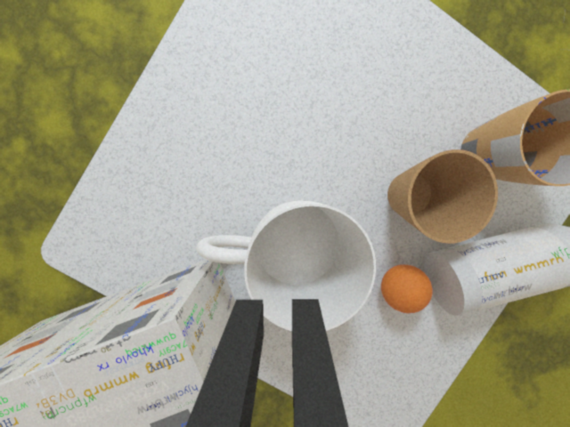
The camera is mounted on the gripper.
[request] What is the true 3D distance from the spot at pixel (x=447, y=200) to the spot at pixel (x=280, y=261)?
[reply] about 15.7 cm
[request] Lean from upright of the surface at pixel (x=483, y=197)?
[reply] about 10 deg
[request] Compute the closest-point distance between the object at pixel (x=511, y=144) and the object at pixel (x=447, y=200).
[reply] about 1.6 cm
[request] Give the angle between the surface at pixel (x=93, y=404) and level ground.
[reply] about 0 deg
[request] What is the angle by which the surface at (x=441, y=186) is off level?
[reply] about 78 deg
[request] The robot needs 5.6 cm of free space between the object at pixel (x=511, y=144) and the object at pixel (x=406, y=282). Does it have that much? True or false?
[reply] true
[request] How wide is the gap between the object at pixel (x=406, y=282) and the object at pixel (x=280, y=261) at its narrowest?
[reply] about 4.2 cm
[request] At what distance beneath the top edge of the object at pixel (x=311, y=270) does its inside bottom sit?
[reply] about 7.9 cm
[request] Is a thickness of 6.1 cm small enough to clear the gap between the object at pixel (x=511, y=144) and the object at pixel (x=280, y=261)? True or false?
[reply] true
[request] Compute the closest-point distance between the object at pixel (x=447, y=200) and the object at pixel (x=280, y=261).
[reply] about 4.0 cm
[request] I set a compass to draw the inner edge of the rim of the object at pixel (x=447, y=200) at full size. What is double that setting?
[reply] about 6.4 cm
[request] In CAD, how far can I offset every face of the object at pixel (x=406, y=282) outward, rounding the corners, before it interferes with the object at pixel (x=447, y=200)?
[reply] about 3.7 cm
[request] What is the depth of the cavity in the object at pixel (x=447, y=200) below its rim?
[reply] about 6.1 cm
